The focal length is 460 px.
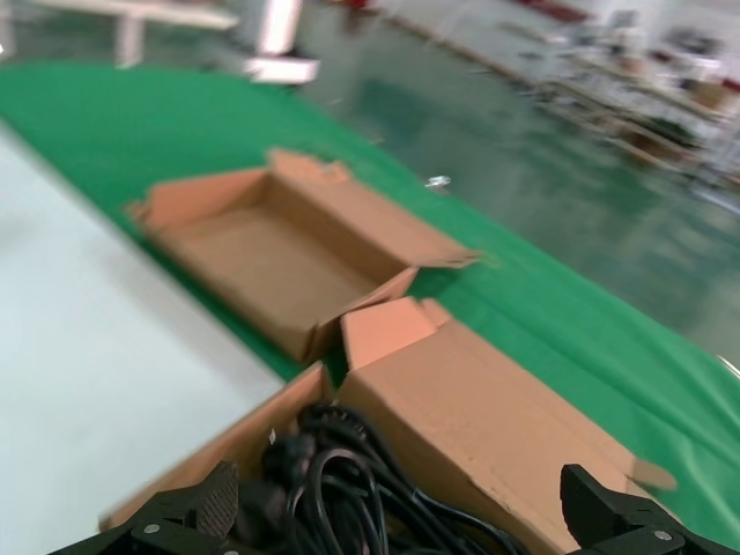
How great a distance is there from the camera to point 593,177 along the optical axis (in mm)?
4610

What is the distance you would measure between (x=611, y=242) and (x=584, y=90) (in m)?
3.492

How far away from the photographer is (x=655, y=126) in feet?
18.317

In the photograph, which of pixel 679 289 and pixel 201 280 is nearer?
pixel 201 280

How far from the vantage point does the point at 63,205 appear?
477 millimetres

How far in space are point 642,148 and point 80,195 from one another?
6639 mm

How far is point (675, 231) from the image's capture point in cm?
413.7

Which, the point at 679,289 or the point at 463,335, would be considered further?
the point at 679,289

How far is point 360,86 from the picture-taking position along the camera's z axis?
14.237 feet

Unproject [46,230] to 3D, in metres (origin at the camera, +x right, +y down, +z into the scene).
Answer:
(-0.320, -0.049, 0.440)

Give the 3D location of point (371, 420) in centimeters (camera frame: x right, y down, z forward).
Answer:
(-0.1, 10.9, 35.5)

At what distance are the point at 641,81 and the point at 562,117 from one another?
101.7cm

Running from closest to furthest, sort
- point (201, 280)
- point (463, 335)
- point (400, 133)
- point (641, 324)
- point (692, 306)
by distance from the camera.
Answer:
point (201, 280) < point (463, 335) < point (641, 324) < point (692, 306) < point (400, 133)

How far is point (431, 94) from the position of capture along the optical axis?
16.370ft

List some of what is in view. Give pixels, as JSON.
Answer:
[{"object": "cords", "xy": [337, 487]}]

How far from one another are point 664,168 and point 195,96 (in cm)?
635.4

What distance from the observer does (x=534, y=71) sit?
20.511 ft

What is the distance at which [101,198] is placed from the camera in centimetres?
50.6
